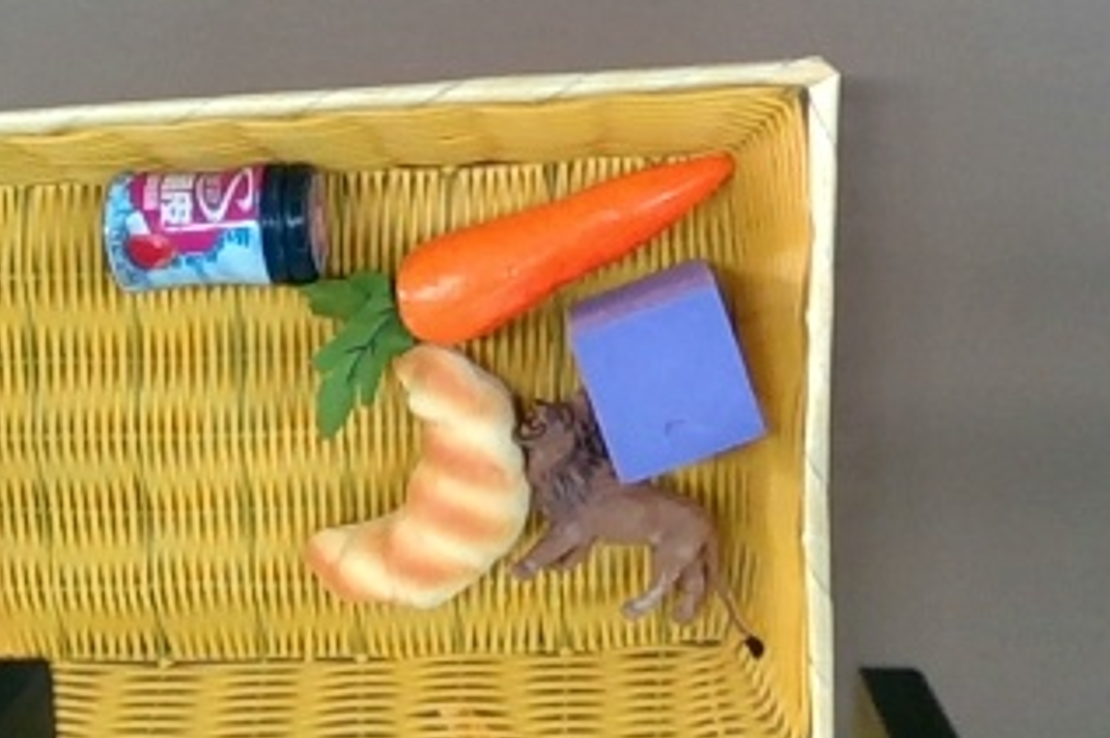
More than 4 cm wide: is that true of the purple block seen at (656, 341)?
yes
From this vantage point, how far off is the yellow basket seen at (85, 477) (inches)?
23 in
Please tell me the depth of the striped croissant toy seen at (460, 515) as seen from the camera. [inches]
22 in
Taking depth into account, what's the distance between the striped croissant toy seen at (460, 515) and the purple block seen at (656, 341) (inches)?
4 in
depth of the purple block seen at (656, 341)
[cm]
51 cm
